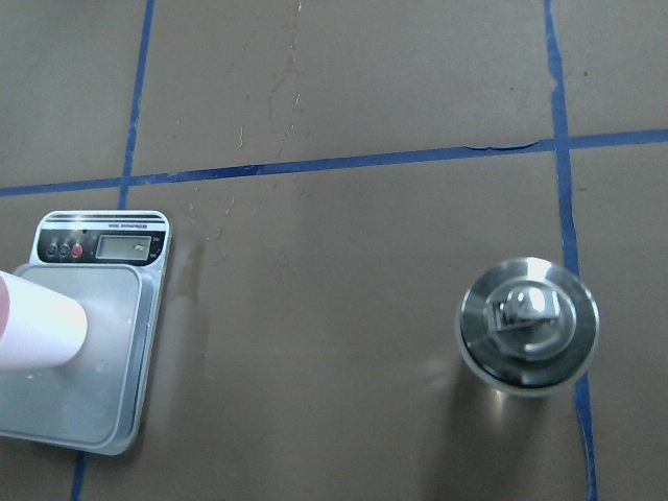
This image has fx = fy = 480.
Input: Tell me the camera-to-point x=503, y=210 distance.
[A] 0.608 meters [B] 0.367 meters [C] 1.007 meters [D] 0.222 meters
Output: B
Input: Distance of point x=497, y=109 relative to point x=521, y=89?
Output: 0.025 meters
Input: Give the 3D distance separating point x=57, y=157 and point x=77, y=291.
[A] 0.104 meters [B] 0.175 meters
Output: B
